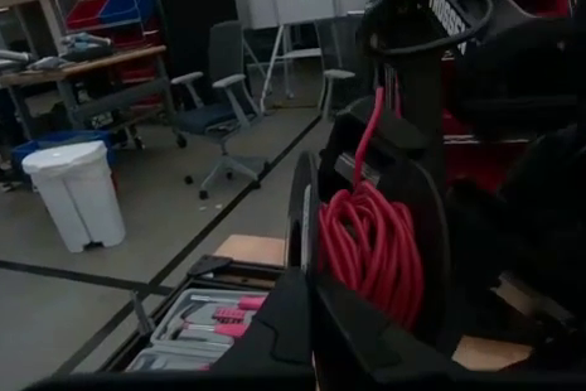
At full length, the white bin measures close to 2.0ft.
